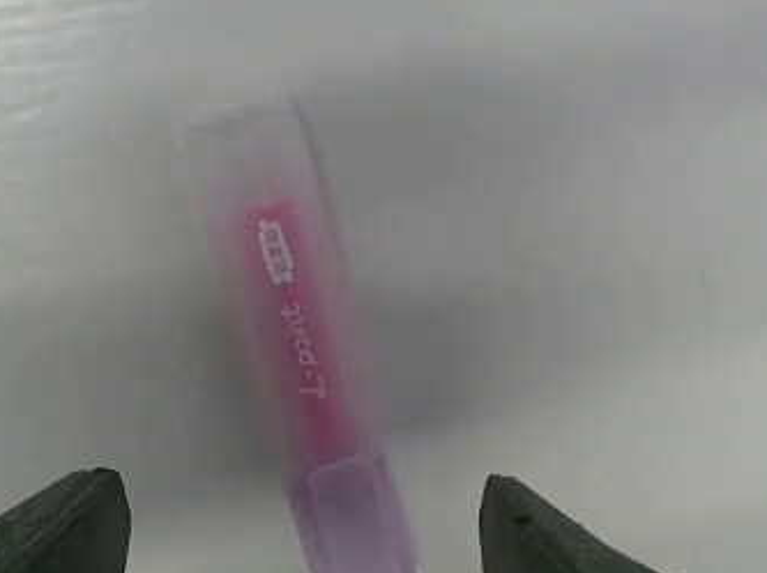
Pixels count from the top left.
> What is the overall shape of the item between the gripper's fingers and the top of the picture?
Long, thin and straight
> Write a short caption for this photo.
A slim pink and purple item with white lettering lies on a pale surface in front of a gripper.
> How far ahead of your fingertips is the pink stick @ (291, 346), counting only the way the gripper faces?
4 centimeters
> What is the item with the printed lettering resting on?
It is resting on a plain, light grey surface.
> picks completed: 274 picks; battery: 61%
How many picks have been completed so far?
274 picks have been completed.
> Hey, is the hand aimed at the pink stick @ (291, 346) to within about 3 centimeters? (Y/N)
Y
